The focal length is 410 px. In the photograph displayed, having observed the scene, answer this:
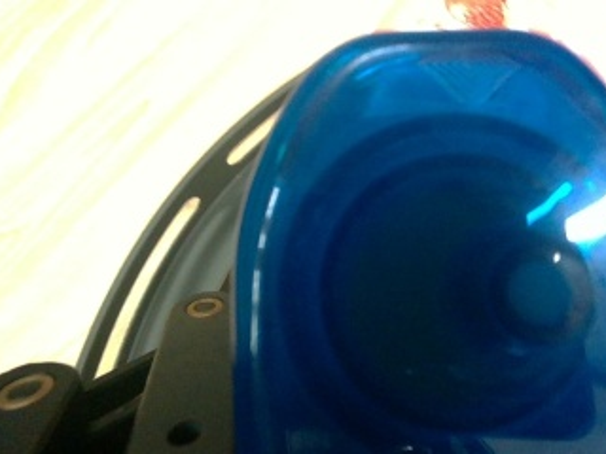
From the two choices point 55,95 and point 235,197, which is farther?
point 55,95

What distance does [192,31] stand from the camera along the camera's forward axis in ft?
0.743

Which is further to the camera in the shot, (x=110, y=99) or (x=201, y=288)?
(x=110, y=99)

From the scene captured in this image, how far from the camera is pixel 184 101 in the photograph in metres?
0.220

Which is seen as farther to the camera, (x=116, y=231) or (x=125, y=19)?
(x=125, y=19)

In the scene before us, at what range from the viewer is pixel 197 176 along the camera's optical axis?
6.94 inches

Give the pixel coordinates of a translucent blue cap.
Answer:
(464, 246)

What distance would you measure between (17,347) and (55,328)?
2.0 centimetres

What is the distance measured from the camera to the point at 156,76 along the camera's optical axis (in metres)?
0.224

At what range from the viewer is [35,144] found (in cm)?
22.6

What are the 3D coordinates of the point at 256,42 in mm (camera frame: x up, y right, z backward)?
(98, -24, -221)

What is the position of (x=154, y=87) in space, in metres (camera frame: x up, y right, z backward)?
(0.073, -0.078, -0.223)

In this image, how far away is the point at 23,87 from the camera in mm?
232

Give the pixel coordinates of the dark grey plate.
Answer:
(171,235)

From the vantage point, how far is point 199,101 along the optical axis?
21.9 cm

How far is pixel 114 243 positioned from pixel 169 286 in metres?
0.037

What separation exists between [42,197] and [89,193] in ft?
0.081

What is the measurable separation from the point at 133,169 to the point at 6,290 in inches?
3.34

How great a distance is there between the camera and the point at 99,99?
226 mm
